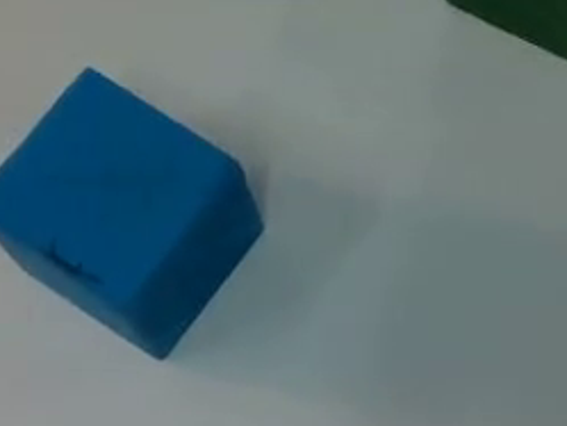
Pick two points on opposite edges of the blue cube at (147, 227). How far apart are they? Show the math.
Actual size ≈ 6.5 cm
Edges: (27, 135), (222, 285)
Apparent size = sqrt((222 - 27)^2 + (285 - 135)^2) = 246 px
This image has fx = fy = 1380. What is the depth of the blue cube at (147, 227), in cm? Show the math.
Depth = focal length * actual size / apparent size = 1380 * 6.5 / 246 = 36.5 cm
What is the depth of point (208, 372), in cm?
37.9
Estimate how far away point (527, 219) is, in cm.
39.0
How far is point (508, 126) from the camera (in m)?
0.399
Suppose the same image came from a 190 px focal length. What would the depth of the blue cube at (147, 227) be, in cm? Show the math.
Depth = focal length * actual size / apparent size = 190 * 6.5 / 246 = 5.0 cm
